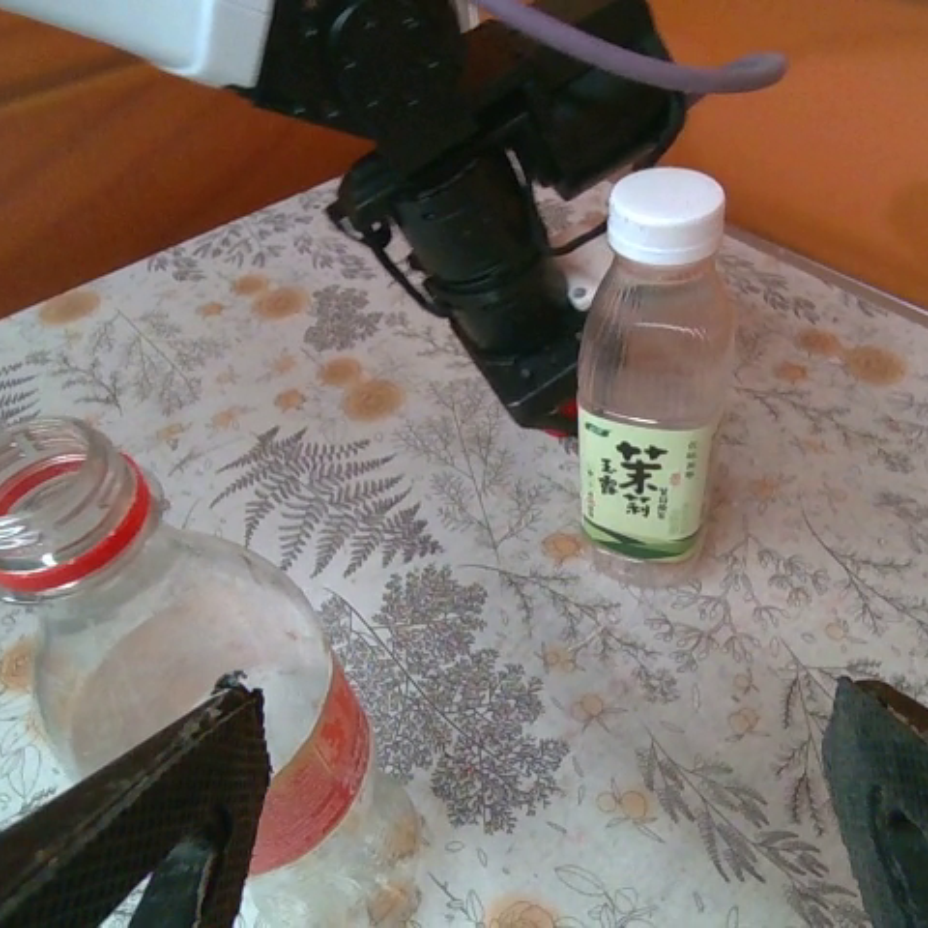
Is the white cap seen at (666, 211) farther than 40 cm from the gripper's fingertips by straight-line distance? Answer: No
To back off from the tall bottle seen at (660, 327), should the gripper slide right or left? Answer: left
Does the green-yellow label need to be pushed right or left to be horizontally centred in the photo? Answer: left
